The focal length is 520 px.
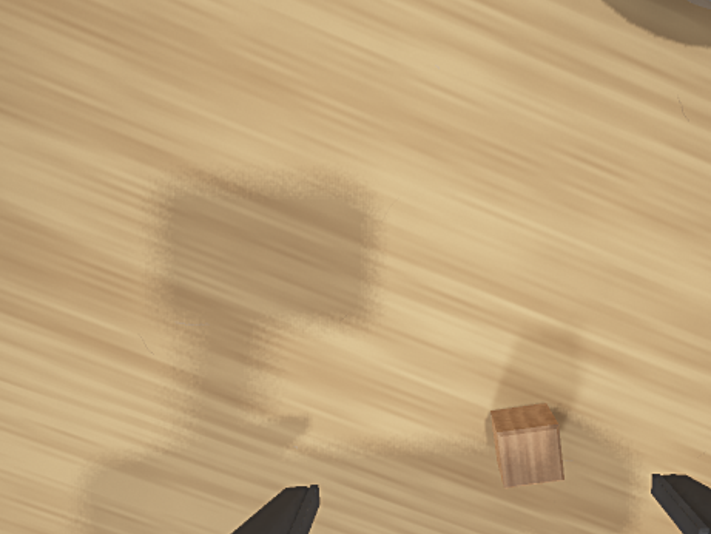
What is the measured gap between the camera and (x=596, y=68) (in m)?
0.191

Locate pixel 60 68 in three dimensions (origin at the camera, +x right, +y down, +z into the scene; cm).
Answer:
(-10.8, -7.4, 22.1)

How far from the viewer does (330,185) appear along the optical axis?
21.1cm

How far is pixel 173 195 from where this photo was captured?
0.723ft

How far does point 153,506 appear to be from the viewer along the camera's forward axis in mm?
239

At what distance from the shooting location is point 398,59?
0.201 m

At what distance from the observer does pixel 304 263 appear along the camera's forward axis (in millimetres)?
216

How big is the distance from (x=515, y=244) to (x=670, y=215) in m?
0.062

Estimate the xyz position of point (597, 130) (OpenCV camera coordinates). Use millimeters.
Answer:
(95, -53, 193)

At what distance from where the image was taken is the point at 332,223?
0.696 ft

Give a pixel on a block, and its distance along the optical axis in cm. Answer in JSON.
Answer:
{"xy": [528, 445], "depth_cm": 18.7}

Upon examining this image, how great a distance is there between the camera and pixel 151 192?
0.726ft
